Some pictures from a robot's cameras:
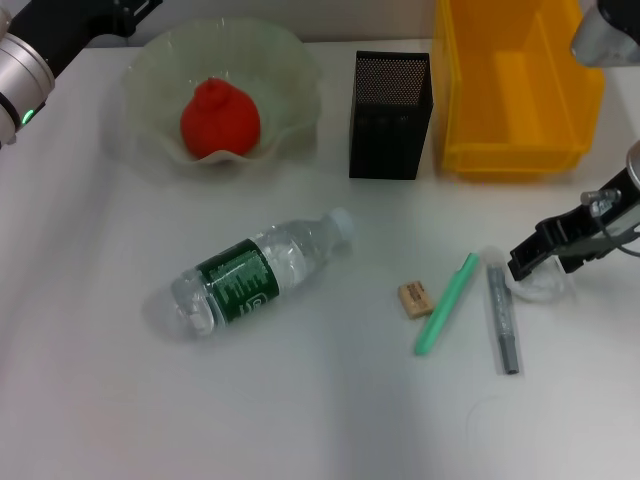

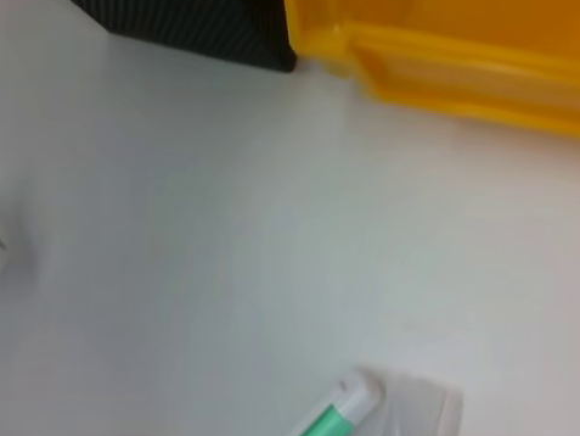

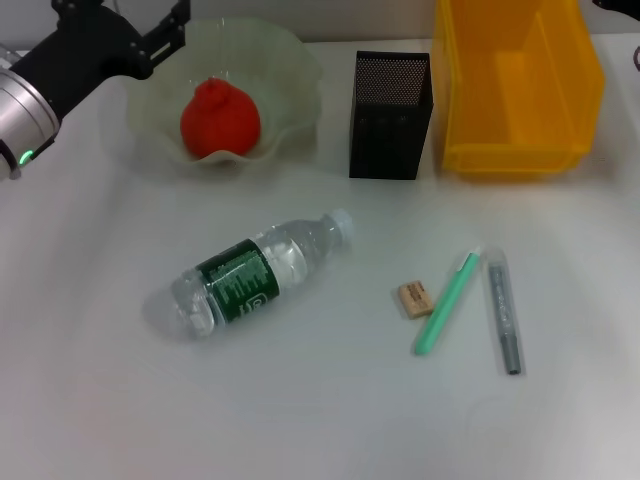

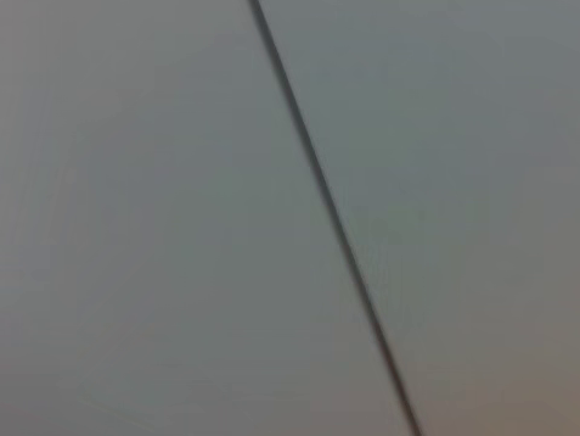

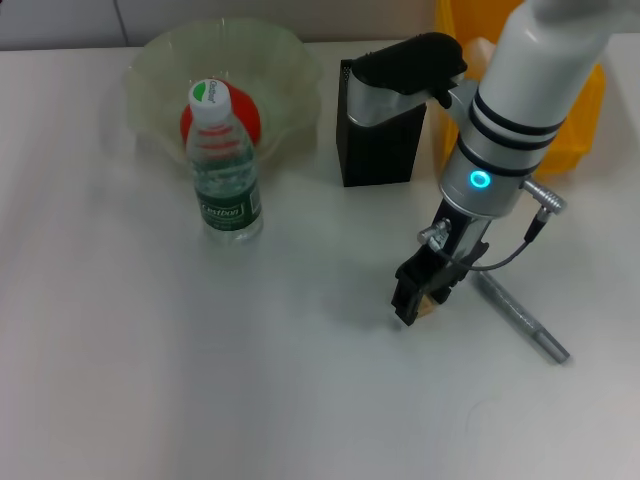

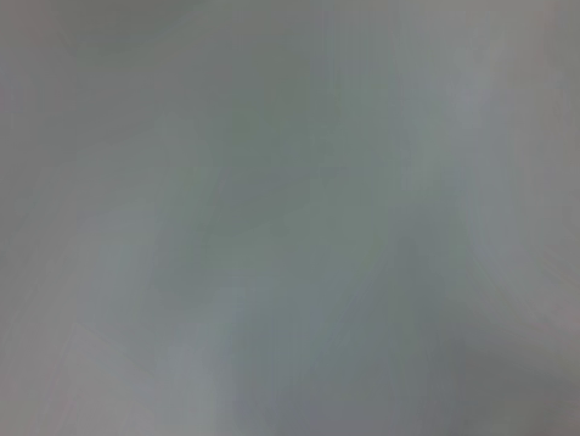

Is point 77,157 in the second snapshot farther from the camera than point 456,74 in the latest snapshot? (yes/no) yes
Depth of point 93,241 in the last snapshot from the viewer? around 0.205 m
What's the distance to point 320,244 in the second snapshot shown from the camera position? around 0.231 m
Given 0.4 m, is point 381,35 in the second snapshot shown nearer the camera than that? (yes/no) yes
